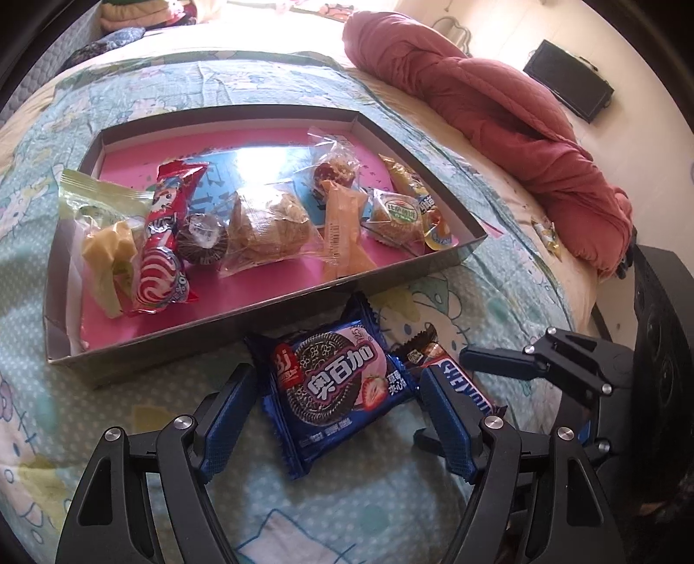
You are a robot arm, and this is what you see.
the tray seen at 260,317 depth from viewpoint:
0.112 metres
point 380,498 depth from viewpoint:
0.104 metres
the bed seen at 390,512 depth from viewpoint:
0.100 metres
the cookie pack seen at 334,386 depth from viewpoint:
0.109 metres
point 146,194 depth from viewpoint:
0.143 metres
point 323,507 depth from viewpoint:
0.094 metres
